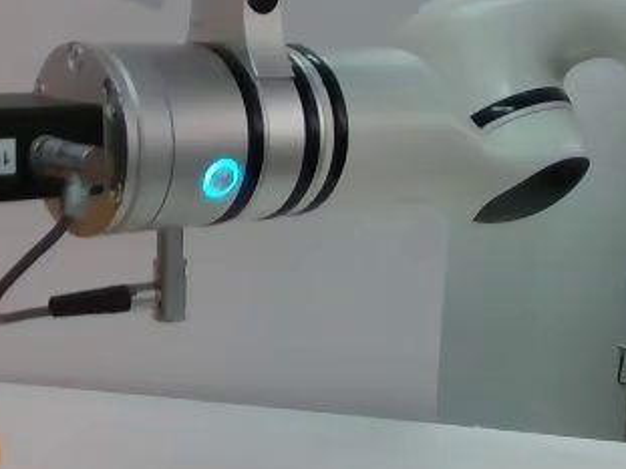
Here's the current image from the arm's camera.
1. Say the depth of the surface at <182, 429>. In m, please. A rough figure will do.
About 0.72 m from the camera.
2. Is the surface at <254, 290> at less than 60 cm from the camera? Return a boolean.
false
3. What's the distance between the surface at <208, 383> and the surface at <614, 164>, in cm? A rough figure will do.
They're about 184 cm apart.
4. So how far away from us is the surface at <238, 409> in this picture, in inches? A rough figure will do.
Its depth is about 30 in.
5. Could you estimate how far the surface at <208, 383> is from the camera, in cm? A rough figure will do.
Depth: 81 cm.
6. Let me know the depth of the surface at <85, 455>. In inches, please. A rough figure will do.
About 26 in.
